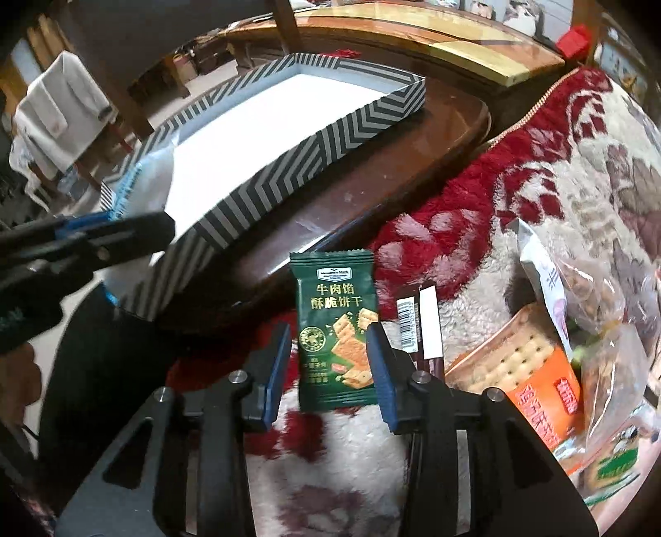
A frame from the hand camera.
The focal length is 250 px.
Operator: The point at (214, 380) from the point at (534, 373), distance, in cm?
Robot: 19.4 centimeters
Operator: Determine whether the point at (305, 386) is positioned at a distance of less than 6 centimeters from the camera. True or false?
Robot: false
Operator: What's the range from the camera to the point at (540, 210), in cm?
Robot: 15.8 centimeters
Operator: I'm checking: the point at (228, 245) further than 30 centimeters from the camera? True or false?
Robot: false
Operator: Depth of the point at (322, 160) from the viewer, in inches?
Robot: 7.2 inches
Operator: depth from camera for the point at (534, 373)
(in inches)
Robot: 3.5 inches
